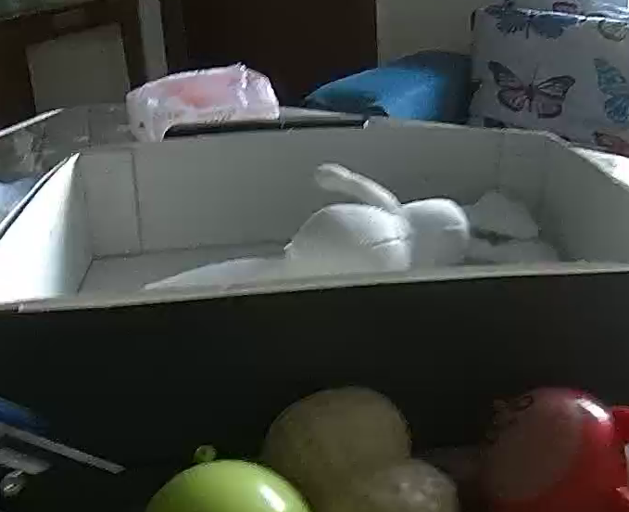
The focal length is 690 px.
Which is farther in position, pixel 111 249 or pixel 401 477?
pixel 111 249

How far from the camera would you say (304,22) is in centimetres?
239.8

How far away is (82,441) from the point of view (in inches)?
9.05

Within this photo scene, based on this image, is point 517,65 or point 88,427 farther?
point 517,65

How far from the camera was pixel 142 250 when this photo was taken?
39.9cm

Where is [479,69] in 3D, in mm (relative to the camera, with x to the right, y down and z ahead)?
(414, -489, 1684)

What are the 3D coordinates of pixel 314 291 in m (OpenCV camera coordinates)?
(0.000, 0.011, 0.212)

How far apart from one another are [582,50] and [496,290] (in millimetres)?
1541

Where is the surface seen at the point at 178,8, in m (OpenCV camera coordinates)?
(-0.493, -0.967, 2.495)

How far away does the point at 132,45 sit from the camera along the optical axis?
2584mm

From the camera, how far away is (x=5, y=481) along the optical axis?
0.405 feet

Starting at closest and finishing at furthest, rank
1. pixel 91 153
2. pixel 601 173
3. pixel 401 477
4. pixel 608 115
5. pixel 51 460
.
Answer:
1. pixel 51 460
2. pixel 401 477
3. pixel 601 173
4. pixel 91 153
5. pixel 608 115

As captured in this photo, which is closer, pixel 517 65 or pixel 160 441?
pixel 160 441

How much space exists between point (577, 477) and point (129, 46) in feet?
8.829

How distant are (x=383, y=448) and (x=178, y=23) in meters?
2.563

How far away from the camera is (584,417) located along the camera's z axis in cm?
18.1

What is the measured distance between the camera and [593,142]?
4.958ft

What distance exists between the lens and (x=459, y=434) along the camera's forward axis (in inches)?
9.57

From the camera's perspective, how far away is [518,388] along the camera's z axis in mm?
236

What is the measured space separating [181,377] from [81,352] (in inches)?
1.33

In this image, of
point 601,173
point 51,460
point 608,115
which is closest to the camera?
point 51,460

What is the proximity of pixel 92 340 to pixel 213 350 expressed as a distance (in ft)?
0.130

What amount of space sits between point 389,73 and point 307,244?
137.8 cm
